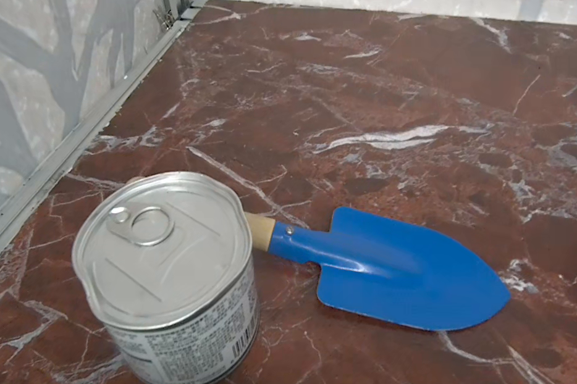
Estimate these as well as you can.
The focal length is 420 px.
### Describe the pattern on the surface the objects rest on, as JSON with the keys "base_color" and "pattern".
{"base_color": "reddish brown", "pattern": "white and grey marble-like veins"}

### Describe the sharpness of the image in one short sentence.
The image is slightly soft, with fine details such as small print blurred.

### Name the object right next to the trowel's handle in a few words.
a silver can

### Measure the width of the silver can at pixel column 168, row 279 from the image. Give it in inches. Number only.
2.6

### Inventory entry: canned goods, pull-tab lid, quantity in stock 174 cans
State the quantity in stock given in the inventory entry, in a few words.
174 cans

